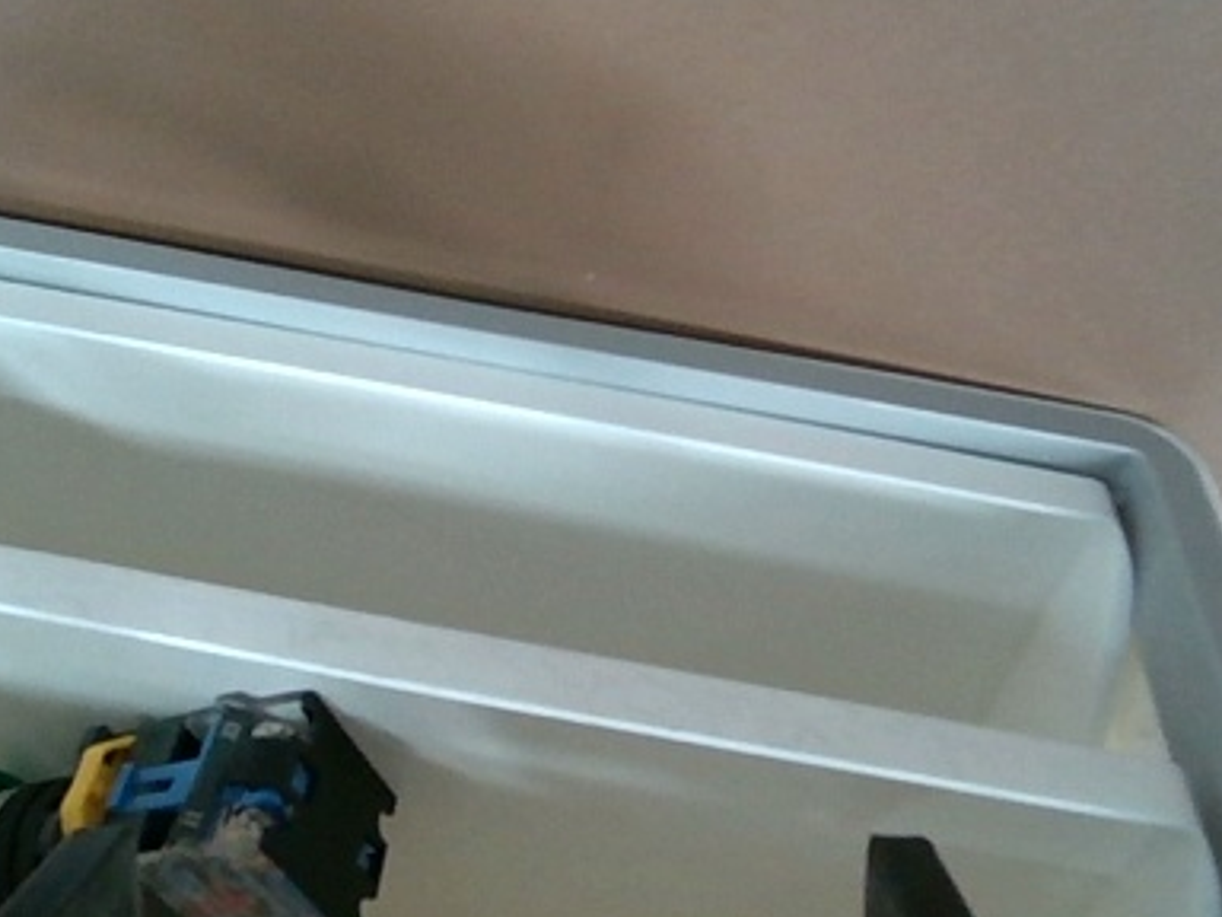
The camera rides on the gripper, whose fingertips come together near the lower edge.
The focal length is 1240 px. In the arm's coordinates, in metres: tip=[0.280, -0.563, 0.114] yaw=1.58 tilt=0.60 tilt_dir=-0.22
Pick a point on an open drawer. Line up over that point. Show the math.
Open drawer: pixel (507, 345)
Where the gripper would land: (540, 719)
Offset right in the image ~ -0.019 m
Offset up in the image ~ 0.014 m
Image right, in the arm's axes = (cos(yaw), sin(yaw)) = (cos(1.58), sin(1.58)) = (-0.009, 1.000)
Image up, in the arm's axes = (-sin(yaw), cos(yaw)) = (-1.000, -0.009)
Move = offset right * image right + offset up * image up = -0.019 * (-0.009, 1.000) + 0.014 * (-1.000, -0.009) = (-0.014, -0.019) m
Goal = tip + move = (0.280, -0.563) + (-0.014, -0.019) = (0.266, -0.582) m
Length of the move = sqrt((-0.014)**2 + (-0.019)**2) = 0.024 m
Lined up before moving (within 0.02 m)? 0.024 >= 0.02, so no
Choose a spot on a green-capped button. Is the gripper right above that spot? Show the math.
Green-capped button: pixel (189, 823)
Where the gripper would land: (540, 719)
Offset right in the image ~ -0.053 m
Offset up in the image ~ -0.014 m
Image right, in the arm's axes = (cos(yaw), sin(yaw)) = (cos(1.58), sin(1.58)) = (-0.009, 1.000)
Image up, in the arm's axes = (-sin(yaw), cos(yaw)) = (-1.000, -0.009)
Move = offset right * image right + offset up * image up = -0.053 * (-0.009, 1.000) + (-0.014) * (-1.000, -0.009) = (0.014, -0.053) m
Goal = tip + move = (0.280, -0.563) + (0.014, -0.053) = (0.294, -0.616) m
Length of the move = sqrt(0.014**2 + (-0.053)**2) = 0.055 m
Lined up (within 0.02 m)? 0.055 >= 0.02, so no
